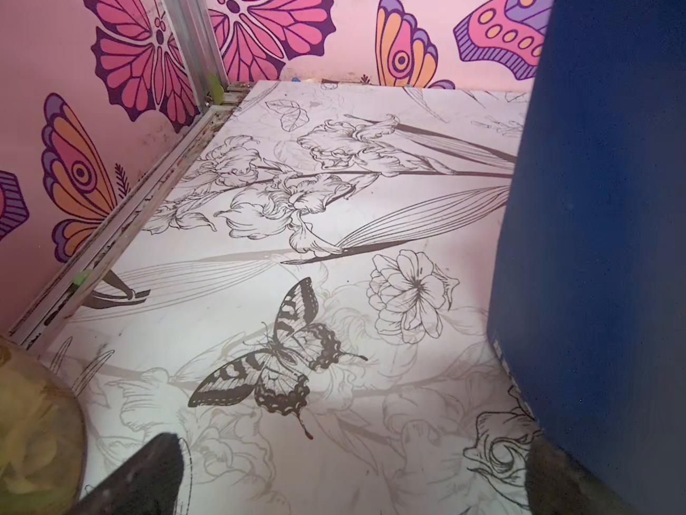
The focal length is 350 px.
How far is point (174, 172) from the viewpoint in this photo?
34.8cm

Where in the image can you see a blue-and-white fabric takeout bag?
(659, 219)

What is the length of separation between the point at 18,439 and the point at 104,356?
8.3 cm

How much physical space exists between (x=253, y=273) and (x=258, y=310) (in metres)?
0.028

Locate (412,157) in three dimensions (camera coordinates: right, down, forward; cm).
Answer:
(6.0, -8.1, 30.3)

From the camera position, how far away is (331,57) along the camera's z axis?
0.426 m

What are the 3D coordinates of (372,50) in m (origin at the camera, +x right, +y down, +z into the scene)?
(0.034, -0.225, 0.410)

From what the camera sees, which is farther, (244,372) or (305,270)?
(305,270)

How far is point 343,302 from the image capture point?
215 millimetres

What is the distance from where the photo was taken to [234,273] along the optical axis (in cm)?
23.7

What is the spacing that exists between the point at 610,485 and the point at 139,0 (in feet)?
1.552

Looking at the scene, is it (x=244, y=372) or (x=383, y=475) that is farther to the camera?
(x=244, y=372)

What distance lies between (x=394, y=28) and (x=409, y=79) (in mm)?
54

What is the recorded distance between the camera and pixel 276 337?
204 mm

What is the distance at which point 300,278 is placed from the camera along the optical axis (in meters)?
0.230

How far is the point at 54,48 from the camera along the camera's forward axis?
0.911 feet

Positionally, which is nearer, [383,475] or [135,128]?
[383,475]

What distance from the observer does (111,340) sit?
212 millimetres
